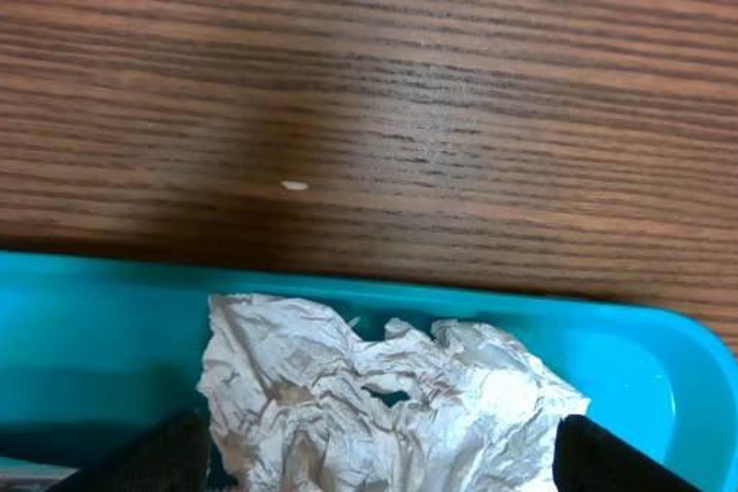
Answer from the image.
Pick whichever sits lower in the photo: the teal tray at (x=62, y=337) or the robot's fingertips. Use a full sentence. In the photo, the robot's fingertips appear lower than the teal tray at (x=62, y=337).
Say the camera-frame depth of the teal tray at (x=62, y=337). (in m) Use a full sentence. From the viewpoint of this photo, the teal tray is 0.131 m away.
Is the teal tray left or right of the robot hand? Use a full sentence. In the photo, the teal tray is found to the left of the gripper.
